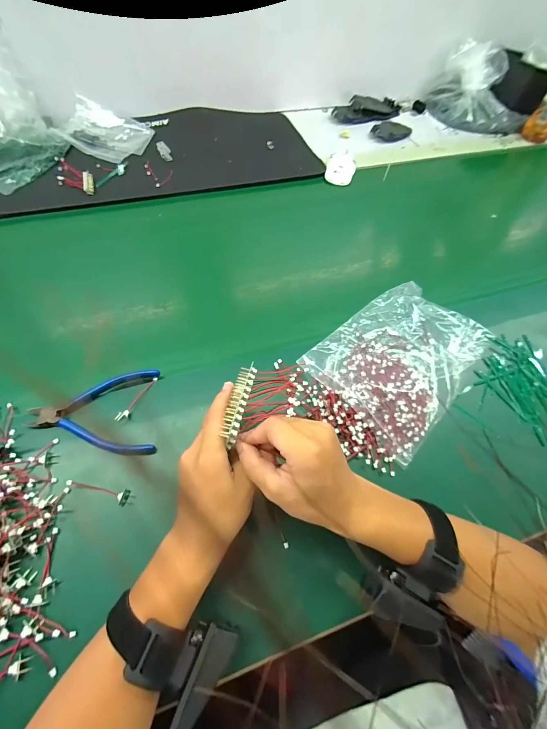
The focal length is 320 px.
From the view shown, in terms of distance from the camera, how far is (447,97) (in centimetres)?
84.8

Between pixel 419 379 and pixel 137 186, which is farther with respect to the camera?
pixel 137 186

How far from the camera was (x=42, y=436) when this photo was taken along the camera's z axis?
0.356 meters

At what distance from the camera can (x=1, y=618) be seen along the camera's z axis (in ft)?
0.896

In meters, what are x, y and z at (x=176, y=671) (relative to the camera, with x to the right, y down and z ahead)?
(-0.074, 0.234, 0.245)

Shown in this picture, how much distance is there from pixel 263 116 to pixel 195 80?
23.6 centimetres

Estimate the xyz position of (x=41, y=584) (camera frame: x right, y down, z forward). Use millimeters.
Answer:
(-210, 200, 292)

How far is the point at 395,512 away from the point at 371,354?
0.204 meters

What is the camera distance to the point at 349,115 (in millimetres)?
825

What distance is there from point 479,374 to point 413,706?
42.0 cm

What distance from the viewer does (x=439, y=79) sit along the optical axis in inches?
34.49

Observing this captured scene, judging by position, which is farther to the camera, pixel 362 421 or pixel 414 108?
pixel 414 108

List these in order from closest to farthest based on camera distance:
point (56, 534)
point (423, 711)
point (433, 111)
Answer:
point (56, 534) → point (423, 711) → point (433, 111)

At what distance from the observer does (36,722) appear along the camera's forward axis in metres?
0.227

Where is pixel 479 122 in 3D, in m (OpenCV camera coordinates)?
(0.520, -0.611, 0.812)

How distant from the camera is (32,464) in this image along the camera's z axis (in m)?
0.338

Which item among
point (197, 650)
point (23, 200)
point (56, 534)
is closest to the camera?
point (197, 650)

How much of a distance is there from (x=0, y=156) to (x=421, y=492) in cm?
98.3

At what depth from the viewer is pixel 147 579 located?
0.259 metres

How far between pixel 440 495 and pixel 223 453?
1.514 ft

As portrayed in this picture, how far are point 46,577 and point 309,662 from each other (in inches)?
13.68

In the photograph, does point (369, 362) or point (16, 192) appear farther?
point (16, 192)

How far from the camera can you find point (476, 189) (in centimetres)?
96.5
